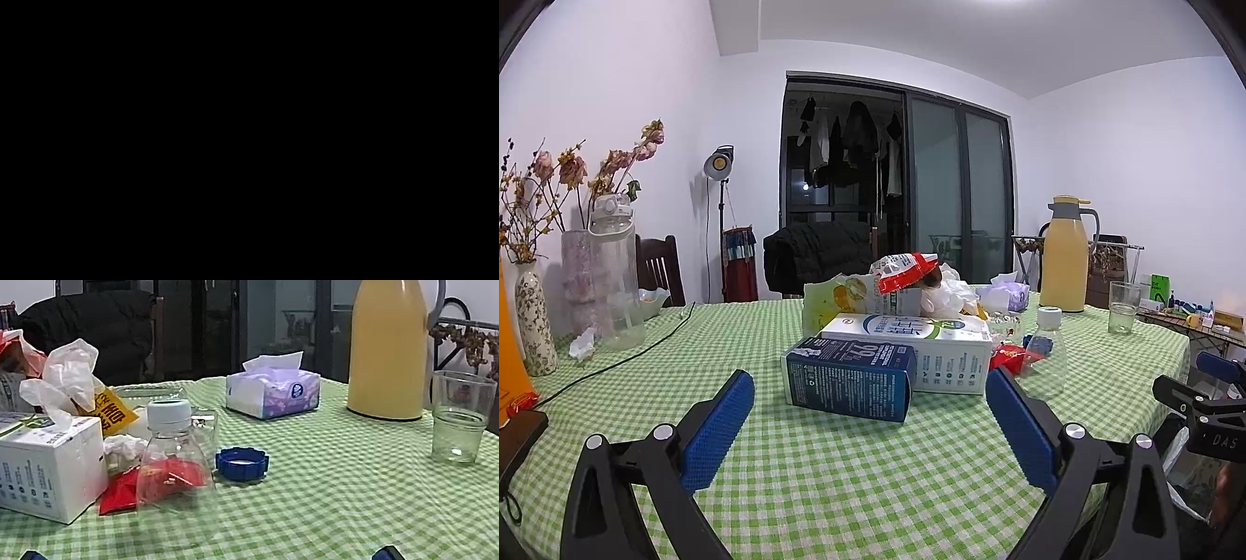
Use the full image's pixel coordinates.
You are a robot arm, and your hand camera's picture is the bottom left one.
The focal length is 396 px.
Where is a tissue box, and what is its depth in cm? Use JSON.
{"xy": [272, 394], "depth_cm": 58.0}
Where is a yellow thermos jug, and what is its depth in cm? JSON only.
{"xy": [389, 337], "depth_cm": 56.6}
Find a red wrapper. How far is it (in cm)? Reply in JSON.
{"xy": [119, 495], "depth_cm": 33.2}
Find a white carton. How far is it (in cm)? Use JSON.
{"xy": [29, 458], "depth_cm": 28.6}
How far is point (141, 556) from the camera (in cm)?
26.4
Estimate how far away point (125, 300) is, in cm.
127.3
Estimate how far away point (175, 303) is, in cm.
367.1
